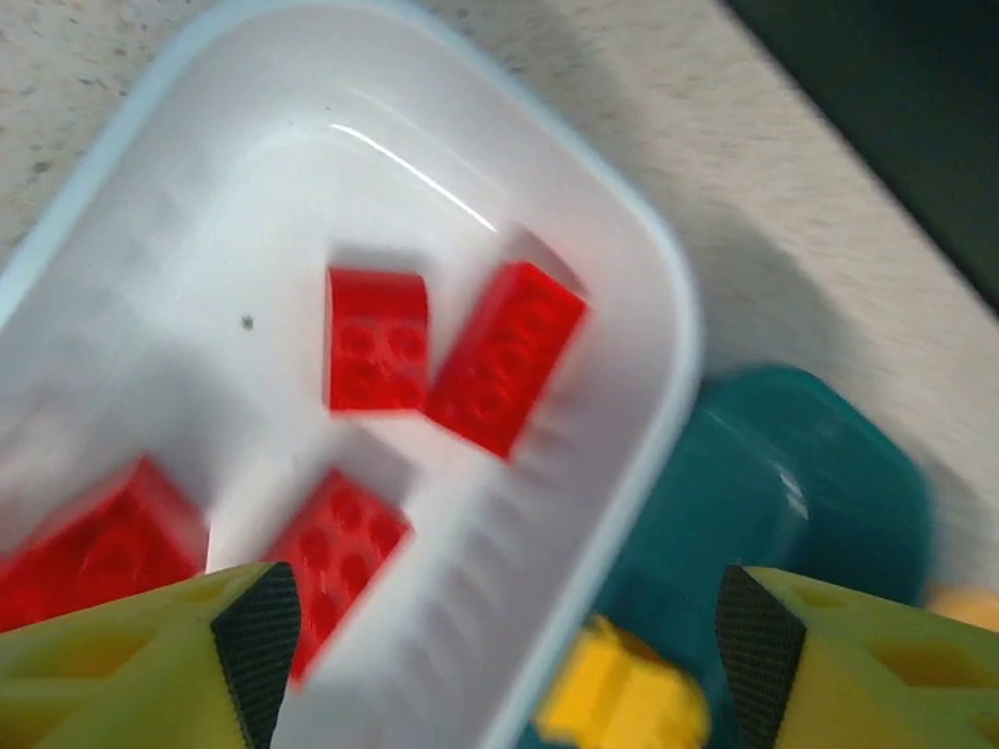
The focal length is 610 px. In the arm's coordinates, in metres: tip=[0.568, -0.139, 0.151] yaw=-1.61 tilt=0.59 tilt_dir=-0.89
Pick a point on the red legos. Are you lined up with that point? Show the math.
Red legos: pixel (376, 337)
Going straight down, the gripper lands at: (338, 437)
Error right in the picture ≈ 0.009 m
Error up in the picture ≈ 0.035 m
Picture right, in the arm's axes = (cos(yaw), sin(yaw)) = (cos(-1.61), sin(-1.61)) = (-0.039, -0.999)
Picture up, in the arm's axes = (-sin(yaw), cos(yaw)) = (0.999, -0.039)
Move = error right · picture right + error up · picture up = 0.009 · (-0.039, -0.999) + 0.035 · (0.999, -0.039) = (0.035, -0.010) m
Goal = tip + move = (0.568, -0.139) + (0.035, -0.010) = (0.603, -0.149) m
Distance to move = √(0.035² + (-0.010)²) = 0.036 m
Lined up (within 0.02 m)? 0.036 ≥ 0.02, so no
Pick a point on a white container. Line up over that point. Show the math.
White container: pixel (671, 312)
Going straight down, the gripper lands at: (338, 437)
Error right in the picture ≈ 0.092 m
Error up in the picture ≈ 0.044 m
Picture right, in the arm's axes = (cos(yaw), sin(yaw)) = (cos(-1.61), sin(-1.61)) = (-0.039, -0.999)
Picture up, in the arm's axes = (-sin(yaw), cos(yaw)) = (0.999, -0.039)
Move = error right · picture right + error up · picture up = 0.092 · (-0.039, -0.999) + 0.044 · (0.999, -0.039) = (0.040, -0.094) m
Goal = tip + move = (0.568, -0.139) + (0.040, -0.094) = (0.608, -0.233) m
Distance to move = √(0.040² + (-0.094)²) = 0.102 m
Already lined up (within 0.02 m)? 0.102 ≥ 0.02, so no
